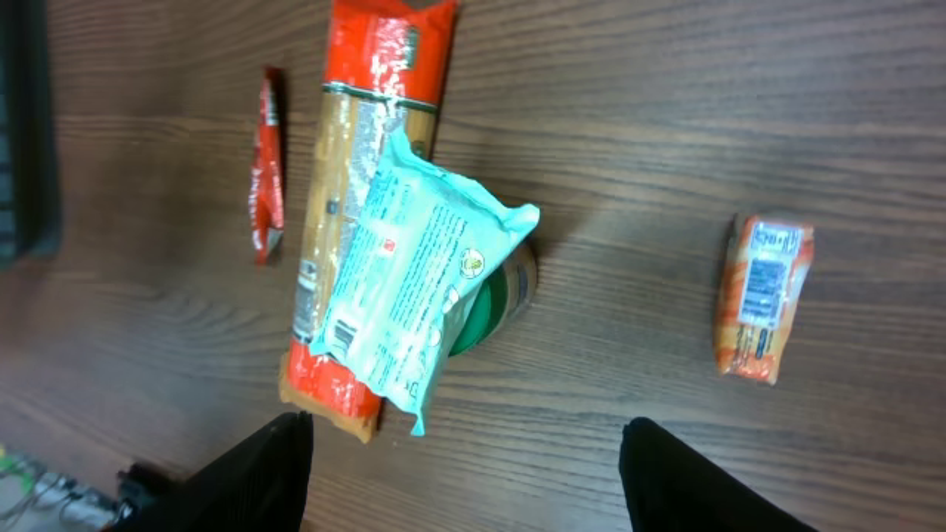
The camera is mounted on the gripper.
Operator: I'm teleoperating. How do I nudge the gripper in its own frame to get to the long orange package at pixel <389, 39>?
Robot: Left 1.9 inches, up 3.0 inches and forward 9.5 inches.
Operator: Along the approach axis only, how far from the fingertips to the barcode at pixel <766, 274>?
Robot: ~4.6 inches.
Operator: Would the gripper still be short of the teal packet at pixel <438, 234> after advancing 3 inches in the direction it points? (yes/no)
Robot: Yes.
